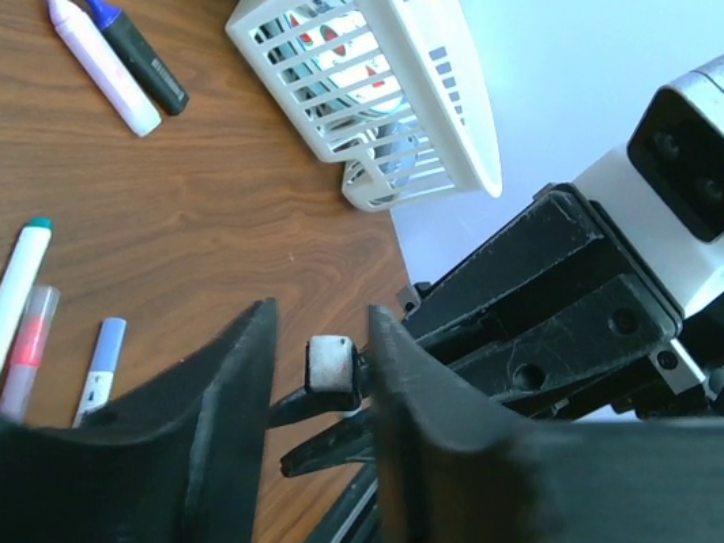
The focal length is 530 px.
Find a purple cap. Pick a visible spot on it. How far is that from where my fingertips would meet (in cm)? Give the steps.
Where the fingertips would meet: pixel (320, 318), depth ~ 14.8 cm
Purple cap: pixel (113, 328), depth ~ 28.8 cm
Forward = object depth - fingertip depth = 28.8 - 14.8 = 14.0 cm
Right of the fingertips ~ -12.1 cm
Down from the fingertips ~ 2.9 cm
Total distance = sqrt(forward**2 + right**2 + down**2) = sqrt(14.0**2 + (-12.1)**2 + 2.9**2) = 18.7 cm
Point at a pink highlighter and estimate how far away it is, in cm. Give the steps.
Location: (76, 29)
Edges: (83, 64), (109, 45)
Size in pixels = sqrt((109 - 83)**2 + (64 - 45)**2) = 32 px
Real size ~ 2.0 cm
Distance from the camera = focal length * real size / size in pixels = 530 * 2.0 / 32 = 33.1 cm
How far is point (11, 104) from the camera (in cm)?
27.7
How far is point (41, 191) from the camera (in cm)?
27.9
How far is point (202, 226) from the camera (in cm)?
38.5
